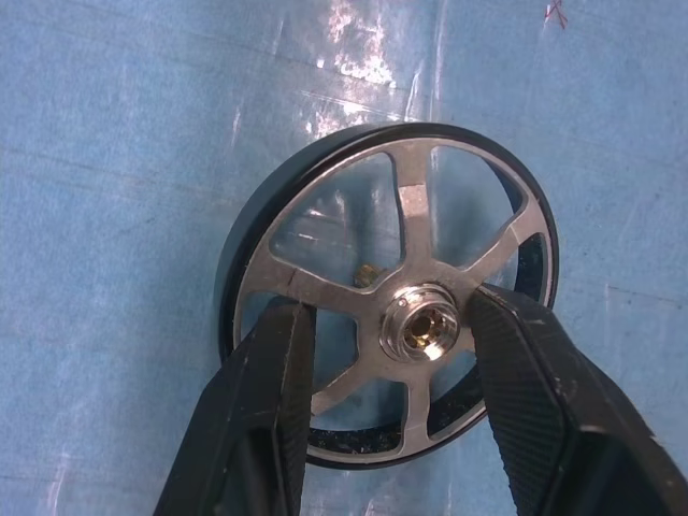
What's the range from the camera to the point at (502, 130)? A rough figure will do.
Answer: 0.13 m.
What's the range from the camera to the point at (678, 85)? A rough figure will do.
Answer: 0.13 m.
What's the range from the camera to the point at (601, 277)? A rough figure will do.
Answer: 0.14 m.
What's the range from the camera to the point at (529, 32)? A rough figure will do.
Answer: 0.13 m.
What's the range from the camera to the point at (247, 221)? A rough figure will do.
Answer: 0.09 m.
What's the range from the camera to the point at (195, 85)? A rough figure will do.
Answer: 0.11 m.
